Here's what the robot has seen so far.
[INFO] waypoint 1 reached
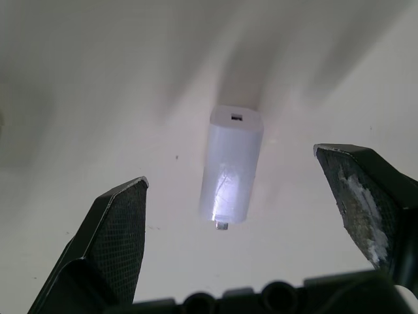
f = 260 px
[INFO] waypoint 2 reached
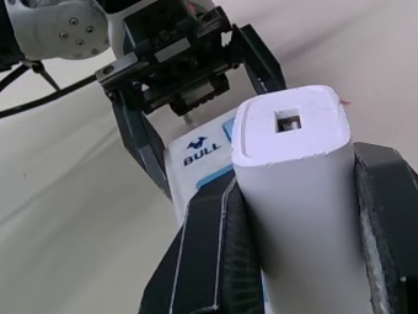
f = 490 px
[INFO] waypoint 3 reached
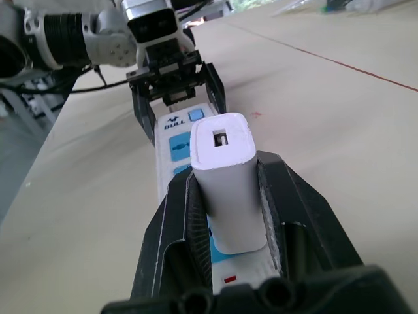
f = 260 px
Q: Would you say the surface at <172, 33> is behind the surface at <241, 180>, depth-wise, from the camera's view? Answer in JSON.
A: {"value": true}
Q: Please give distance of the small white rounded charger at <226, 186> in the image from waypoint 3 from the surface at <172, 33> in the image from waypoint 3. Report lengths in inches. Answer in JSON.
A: {"value_in": 7.6}
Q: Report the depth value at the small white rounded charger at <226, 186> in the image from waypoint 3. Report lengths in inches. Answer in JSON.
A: {"value_in": 3.4}
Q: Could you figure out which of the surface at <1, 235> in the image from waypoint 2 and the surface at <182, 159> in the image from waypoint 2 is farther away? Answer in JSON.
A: {"value": "surface at <1, 235> in the image from waypoint 2"}
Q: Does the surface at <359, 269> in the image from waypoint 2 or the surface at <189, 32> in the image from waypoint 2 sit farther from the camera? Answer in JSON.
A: {"value": "surface at <189, 32> in the image from waypoint 2"}
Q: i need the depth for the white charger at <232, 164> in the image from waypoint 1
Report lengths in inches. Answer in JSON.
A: {"value_in": 4.4}
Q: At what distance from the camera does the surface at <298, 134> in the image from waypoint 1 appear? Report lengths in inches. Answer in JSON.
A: {"value_in": 5.1}
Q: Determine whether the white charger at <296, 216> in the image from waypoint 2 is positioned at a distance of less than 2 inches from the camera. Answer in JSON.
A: {"value": false}
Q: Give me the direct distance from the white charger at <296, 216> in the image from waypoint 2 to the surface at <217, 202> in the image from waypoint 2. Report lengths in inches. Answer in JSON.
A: {"value_in": 0.6}
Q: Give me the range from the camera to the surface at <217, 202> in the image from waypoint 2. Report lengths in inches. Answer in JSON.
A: {"value_in": 3.2}
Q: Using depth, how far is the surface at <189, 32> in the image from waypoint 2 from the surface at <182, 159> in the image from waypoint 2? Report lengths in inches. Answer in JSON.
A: {"value_in": 2.6}
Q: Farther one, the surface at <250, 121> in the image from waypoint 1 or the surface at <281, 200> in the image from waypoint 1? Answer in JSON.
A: {"value": "surface at <281, 200> in the image from waypoint 1"}
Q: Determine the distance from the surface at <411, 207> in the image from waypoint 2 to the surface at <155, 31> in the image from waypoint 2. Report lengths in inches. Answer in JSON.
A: {"value_in": 8.2}
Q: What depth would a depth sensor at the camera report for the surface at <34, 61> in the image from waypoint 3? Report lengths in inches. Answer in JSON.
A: {"value_in": 11.7}
